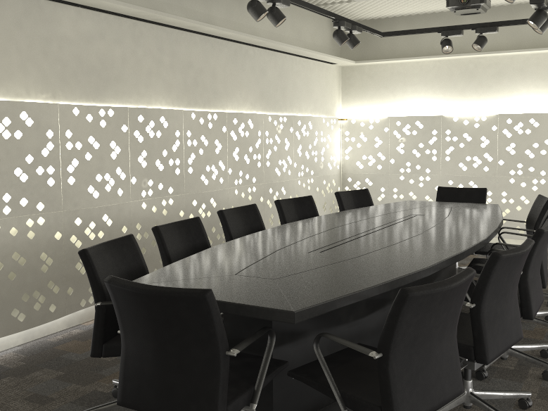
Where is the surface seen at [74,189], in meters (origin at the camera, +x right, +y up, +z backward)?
(-1.24, 0.10, -3.90)

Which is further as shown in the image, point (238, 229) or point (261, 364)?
point (238, 229)

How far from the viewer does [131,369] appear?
2.08 metres

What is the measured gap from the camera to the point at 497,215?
13.8ft

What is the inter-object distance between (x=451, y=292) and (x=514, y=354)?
151 cm

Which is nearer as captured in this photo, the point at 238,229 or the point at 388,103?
the point at 238,229

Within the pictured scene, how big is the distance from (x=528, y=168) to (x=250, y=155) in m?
2.92

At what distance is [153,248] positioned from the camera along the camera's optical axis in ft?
15.0

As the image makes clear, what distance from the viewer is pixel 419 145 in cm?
705

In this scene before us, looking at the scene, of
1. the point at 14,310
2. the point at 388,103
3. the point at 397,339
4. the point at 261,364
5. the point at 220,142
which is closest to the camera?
the point at 397,339

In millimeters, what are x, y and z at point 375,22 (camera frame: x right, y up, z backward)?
(1174, 2115, -7157)

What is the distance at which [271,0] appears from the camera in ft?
12.5

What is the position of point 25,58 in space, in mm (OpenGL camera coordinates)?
(-1438, 854, -3616)

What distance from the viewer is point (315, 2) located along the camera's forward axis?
6000 mm

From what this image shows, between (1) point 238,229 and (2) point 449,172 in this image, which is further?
(2) point 449,172

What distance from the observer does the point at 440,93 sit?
6869 mm

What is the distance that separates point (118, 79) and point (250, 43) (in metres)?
1.59

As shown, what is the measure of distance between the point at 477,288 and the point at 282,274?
2.49 feet

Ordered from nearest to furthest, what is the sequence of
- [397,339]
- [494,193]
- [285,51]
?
[397,339] < [285,51] < [494,193]

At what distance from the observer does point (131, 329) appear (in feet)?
6.74

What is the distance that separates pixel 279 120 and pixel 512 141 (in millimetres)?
2436

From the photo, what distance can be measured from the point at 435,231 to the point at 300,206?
1292mm

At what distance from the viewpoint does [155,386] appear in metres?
2.02
